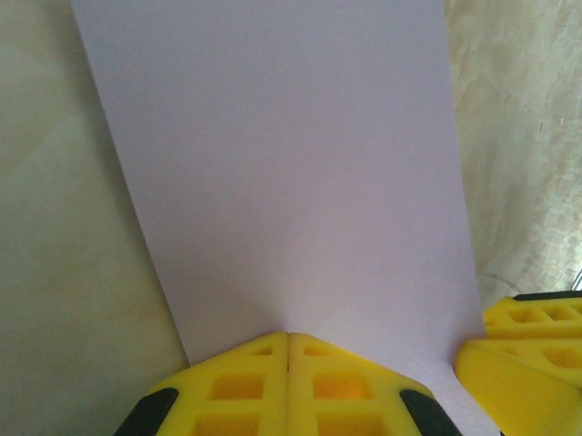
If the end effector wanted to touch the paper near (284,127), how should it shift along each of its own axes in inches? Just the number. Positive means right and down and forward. [0.0, -2.2, 0.3]
